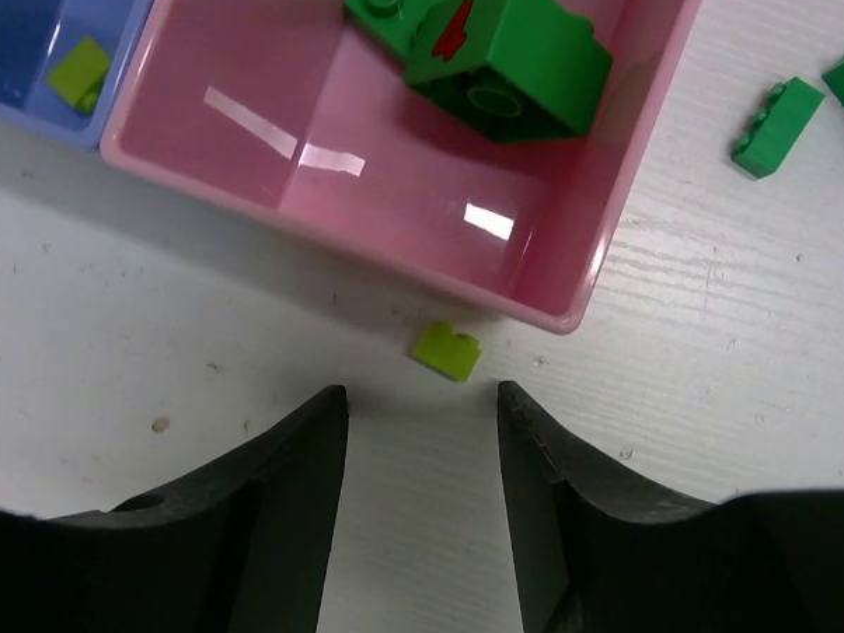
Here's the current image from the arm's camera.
**Determine if the light blue bin at pixel <38, 18> sits right or left of the pink bin at pixel <260, 108> in the picture. Format: JSON**
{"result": "left"}

**right or left: where does the tiny lime green brick at pixel <79, 77> have to go to get to the pink bin at pixel <260, 108>? Format: JSON**
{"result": "right"}

**Suppose the gripper extends 8.2 cm forward. Do the fingertips end up beyond the point level with the tiny lime green brick at pixel <79, 77>? Format: JSON**
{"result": true}

